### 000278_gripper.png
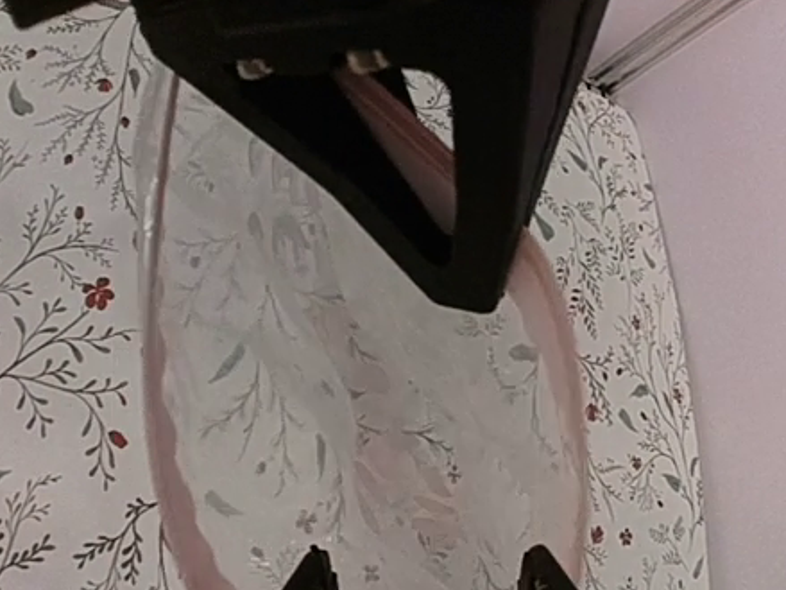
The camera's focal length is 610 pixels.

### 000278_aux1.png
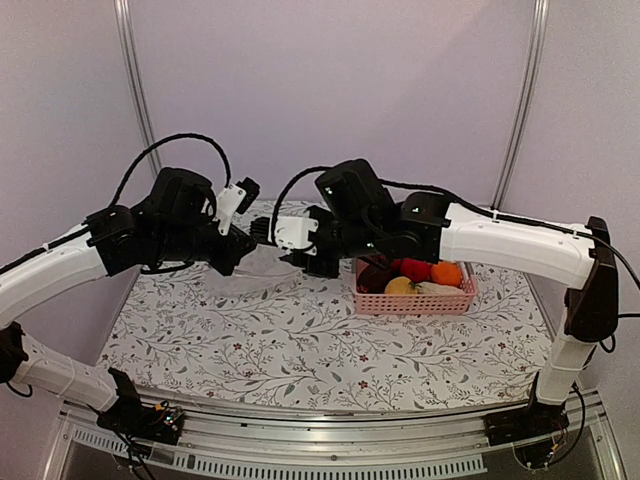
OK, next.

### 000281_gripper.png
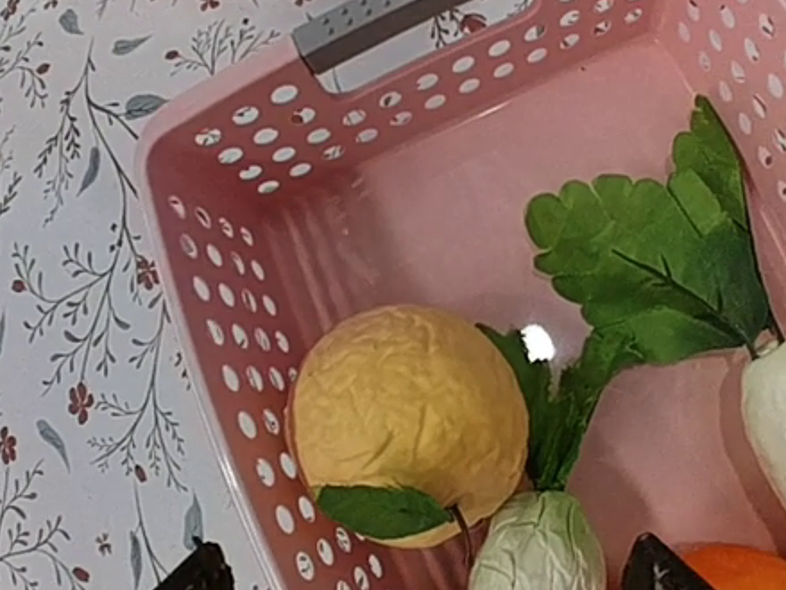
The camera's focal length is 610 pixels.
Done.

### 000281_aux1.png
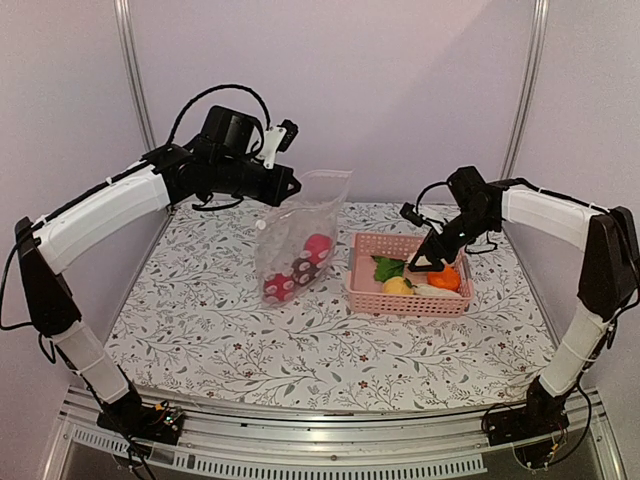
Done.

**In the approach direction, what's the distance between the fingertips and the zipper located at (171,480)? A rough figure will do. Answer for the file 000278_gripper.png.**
159 mm

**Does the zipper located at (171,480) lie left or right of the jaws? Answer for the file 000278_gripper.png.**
Left

